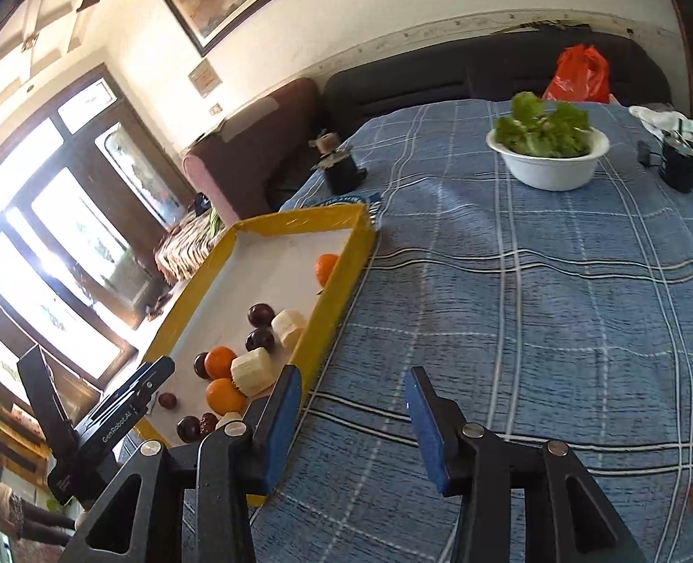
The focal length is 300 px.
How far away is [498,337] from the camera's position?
0.632ft

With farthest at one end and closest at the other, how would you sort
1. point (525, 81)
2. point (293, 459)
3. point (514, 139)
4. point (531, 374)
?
point (525, 81)
point (514, 139)
point (293, 459)
point (531, 374)

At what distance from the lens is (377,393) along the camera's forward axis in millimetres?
211

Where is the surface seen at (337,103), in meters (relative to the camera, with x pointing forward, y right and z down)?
(1.456, -0.055, -1.017)

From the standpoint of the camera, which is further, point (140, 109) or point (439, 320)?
point (140, 109)

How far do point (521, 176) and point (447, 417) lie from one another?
0.989ft

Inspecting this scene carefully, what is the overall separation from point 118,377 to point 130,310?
0.726 meters

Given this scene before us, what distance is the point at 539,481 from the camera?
0.053 metres

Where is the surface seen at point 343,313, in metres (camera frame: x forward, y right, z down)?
(0.280, -0.003, 0.031)

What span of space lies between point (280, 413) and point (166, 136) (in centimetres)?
357.3

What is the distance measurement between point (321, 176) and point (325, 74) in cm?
151.8

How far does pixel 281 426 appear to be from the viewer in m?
0.085

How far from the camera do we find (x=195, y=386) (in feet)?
0.956

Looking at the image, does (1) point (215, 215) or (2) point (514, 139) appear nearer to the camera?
(2) point (514, 139)

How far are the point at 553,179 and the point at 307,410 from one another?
1.084ft

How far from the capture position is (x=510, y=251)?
0.236 m

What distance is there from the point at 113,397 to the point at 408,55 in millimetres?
1679

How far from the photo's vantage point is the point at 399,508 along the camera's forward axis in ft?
0.472

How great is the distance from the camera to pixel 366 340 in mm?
248

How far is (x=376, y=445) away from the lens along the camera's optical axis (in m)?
0.183

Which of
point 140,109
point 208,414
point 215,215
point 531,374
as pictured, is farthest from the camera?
point 140,109

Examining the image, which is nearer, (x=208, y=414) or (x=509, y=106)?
(x=208, y=414)

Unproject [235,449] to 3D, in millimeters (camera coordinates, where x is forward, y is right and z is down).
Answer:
(66, -30, 45)
